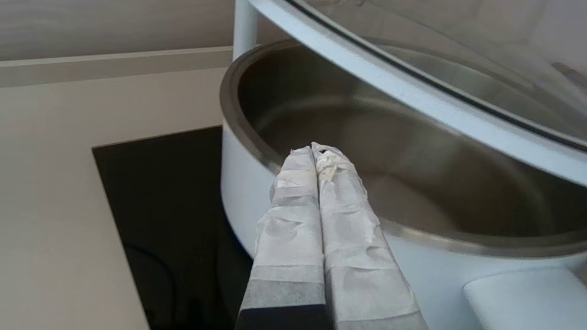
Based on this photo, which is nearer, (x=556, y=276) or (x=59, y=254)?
(x=556, y=276)

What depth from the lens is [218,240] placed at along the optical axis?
32.2cm

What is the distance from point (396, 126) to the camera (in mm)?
467

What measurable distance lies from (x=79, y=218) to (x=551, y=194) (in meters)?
0.423

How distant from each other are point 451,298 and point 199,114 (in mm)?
367

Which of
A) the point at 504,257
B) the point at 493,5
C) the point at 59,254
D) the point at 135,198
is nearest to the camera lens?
the point at 504,257

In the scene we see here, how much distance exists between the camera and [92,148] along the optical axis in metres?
0.398

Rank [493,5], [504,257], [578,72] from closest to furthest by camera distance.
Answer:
[504,257] < [578,72] < [493,5]

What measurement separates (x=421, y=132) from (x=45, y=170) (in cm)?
40.9

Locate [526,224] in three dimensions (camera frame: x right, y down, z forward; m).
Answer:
(0.210, 0.054, 0.342)

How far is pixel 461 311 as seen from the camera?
236 mm

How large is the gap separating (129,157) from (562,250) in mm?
376

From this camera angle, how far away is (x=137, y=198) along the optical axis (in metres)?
0.349

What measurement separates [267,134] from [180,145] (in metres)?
0.100

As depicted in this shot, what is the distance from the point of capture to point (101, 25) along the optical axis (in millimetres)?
540

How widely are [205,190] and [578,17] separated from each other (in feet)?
1.423

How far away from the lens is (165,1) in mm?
569

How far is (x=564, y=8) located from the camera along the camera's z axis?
421mm

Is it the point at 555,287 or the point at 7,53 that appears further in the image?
the point at 7,53

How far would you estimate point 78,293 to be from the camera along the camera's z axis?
10.40 inches

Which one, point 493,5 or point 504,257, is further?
point 493,5

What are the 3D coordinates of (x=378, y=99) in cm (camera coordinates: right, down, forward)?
(10.6, -8.1, 47.5)

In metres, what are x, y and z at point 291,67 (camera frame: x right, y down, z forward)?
(-0.003, -0.111, 0.434)
